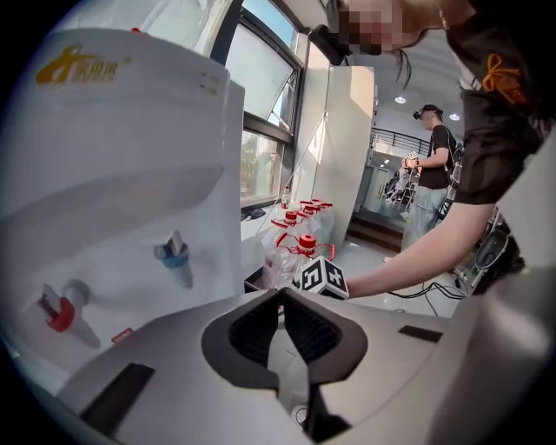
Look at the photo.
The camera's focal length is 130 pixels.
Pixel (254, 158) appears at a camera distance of 1060 millimetres.
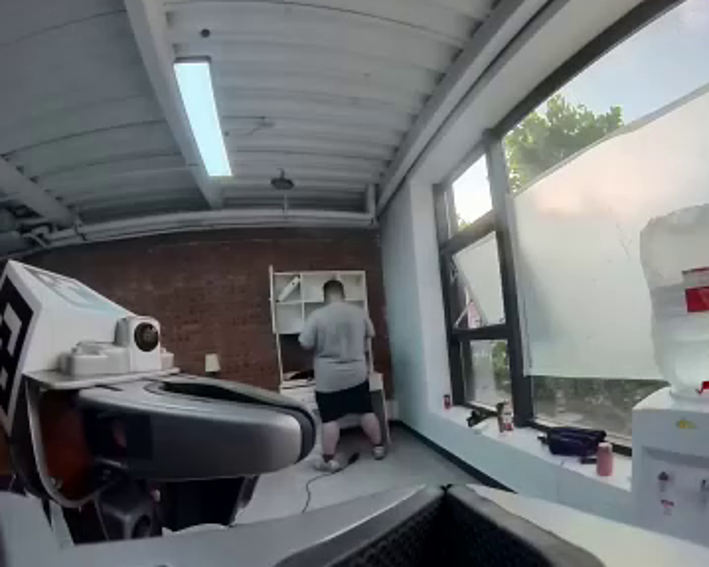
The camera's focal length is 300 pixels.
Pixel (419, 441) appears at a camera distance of 2713 millimetres.
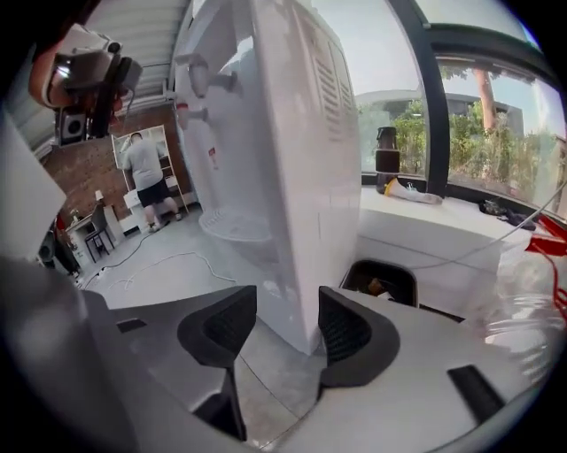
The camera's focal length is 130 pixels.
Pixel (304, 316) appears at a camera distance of 186 millimetres.
